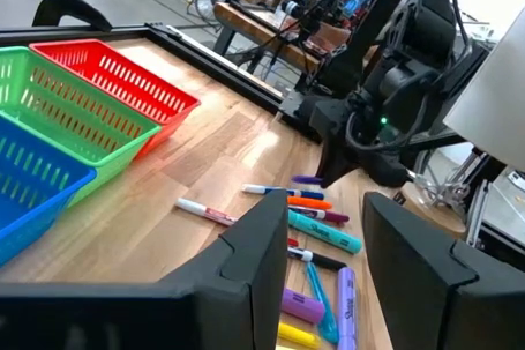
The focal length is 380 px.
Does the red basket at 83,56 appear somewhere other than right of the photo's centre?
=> yes
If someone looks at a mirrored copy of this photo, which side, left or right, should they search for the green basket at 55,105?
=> right
